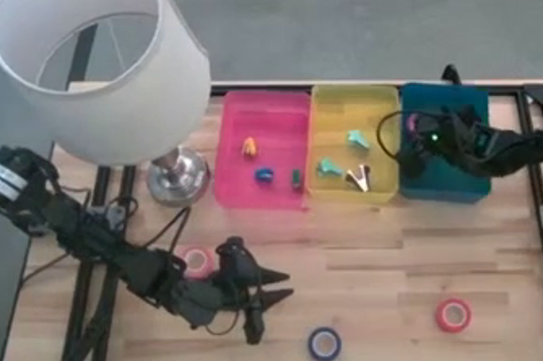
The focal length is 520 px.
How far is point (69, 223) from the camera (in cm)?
69.0
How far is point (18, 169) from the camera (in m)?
0.678
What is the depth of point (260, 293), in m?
0.851
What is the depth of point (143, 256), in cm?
78.4
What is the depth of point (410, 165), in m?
1.022
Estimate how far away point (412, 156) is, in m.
1.016
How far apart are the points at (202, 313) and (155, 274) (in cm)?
10.7
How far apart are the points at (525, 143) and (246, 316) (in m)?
0.520
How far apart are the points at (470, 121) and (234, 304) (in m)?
0.568
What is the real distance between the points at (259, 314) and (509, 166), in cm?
47.2
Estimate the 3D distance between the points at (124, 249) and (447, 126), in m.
0.554
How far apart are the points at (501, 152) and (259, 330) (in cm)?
48.2
